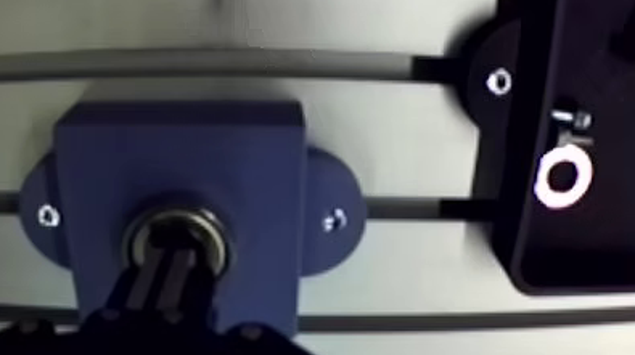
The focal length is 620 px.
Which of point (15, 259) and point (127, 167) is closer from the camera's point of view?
point (127, 167)

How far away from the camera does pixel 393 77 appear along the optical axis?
0.201 m

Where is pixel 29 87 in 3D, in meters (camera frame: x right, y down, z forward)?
(-0.095, -0.031, 0.188)

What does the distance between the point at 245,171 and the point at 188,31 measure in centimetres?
4.8

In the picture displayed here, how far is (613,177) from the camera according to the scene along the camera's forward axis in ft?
0.698

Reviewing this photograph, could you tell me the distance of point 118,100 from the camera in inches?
7.57

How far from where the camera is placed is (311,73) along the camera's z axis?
0.658ft

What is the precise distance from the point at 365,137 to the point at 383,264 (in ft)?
0.163

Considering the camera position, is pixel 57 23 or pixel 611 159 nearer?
pixel 57 23

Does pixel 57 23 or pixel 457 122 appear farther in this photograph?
pixel 457 122

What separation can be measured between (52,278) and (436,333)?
152 mm

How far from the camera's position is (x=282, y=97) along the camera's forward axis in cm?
19.8

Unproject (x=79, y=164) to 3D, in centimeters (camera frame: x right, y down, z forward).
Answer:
(-7.1, -0.4, 17.5)

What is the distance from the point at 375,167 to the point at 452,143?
0.091 feet

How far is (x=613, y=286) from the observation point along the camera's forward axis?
0.704 ft

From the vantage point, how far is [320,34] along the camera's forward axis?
0.189 m

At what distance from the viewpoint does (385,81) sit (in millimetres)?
198

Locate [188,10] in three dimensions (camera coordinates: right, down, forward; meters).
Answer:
(-0.039, -0.052, 0.183)

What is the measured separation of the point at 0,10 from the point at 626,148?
0.223 m

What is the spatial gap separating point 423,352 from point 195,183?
123 mm

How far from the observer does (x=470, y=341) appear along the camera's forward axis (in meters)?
0.242
